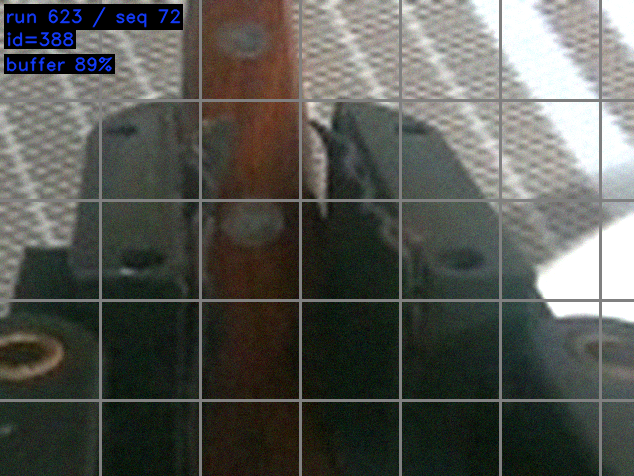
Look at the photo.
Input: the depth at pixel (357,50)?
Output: 0.191 m
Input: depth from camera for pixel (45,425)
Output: 0.064 m
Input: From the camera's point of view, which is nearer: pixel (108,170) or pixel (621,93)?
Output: Pixel (108,170)
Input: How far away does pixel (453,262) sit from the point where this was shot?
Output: 0.081 m
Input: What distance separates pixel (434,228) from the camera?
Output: 0.084 m
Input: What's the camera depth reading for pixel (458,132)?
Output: 0.189 m
